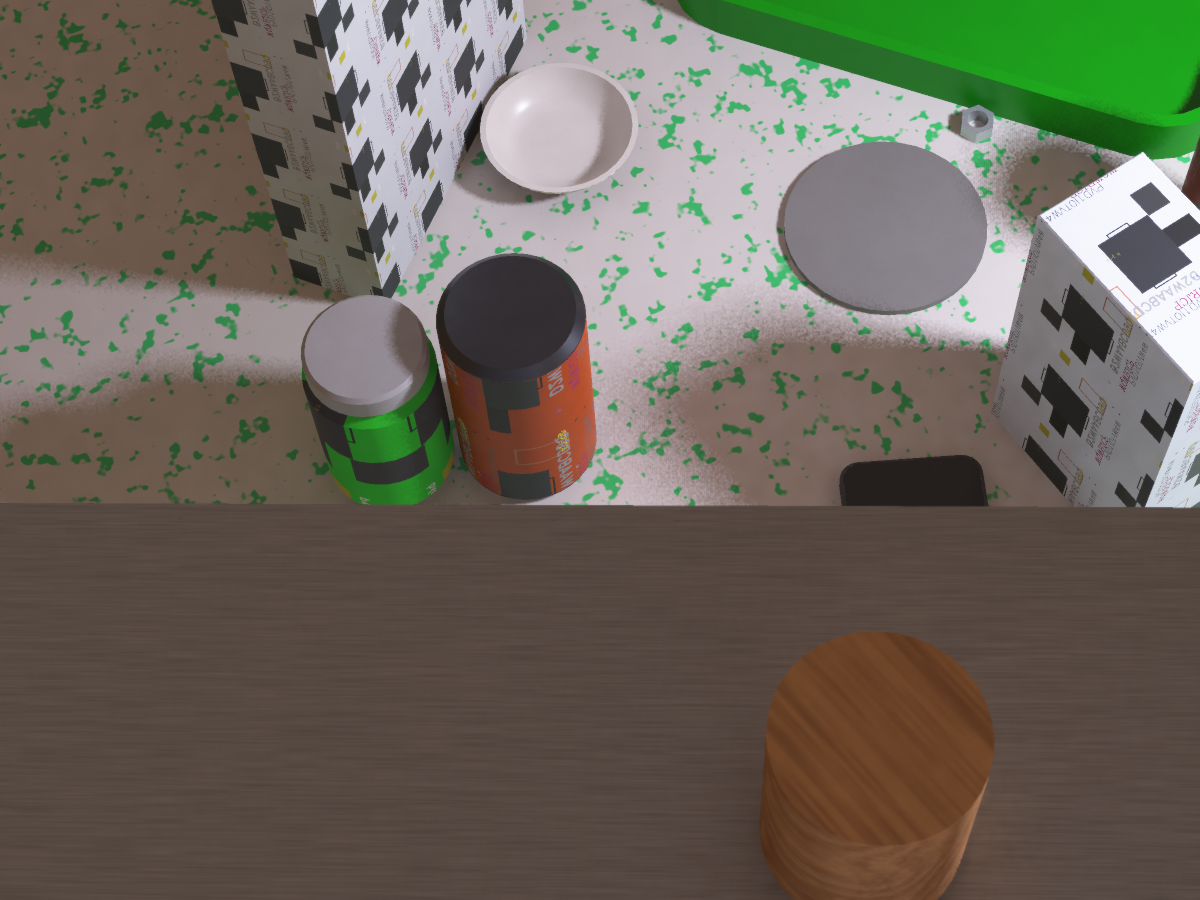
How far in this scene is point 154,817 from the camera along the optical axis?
496mm

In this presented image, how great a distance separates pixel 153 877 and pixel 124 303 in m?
0.68

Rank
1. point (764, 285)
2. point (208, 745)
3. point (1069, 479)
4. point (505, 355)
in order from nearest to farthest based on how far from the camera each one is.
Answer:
1. point (208, 745)
2. point (505, 355)
3. point (1069, 479)
4. point (764, 285)

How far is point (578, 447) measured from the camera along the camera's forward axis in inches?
41.28

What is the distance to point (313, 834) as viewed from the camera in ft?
1.62

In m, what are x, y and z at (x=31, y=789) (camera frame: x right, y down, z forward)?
(-0.127, 0.076, 0.501)

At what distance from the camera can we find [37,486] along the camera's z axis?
1088 millimetres

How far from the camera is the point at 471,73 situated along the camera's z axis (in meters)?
1.13

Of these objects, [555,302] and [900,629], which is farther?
[555,302]

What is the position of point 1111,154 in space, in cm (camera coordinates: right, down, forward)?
(26.3, -15.2, 115.3)

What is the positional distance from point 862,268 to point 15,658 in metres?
0.68

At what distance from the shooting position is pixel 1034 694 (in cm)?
50.2

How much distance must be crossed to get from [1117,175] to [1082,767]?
49.8 cm

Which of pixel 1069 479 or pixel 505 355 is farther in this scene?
pixel 1069 479

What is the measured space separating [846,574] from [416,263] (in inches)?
25.65

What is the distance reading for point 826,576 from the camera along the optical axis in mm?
517

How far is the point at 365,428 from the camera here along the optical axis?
997 mm
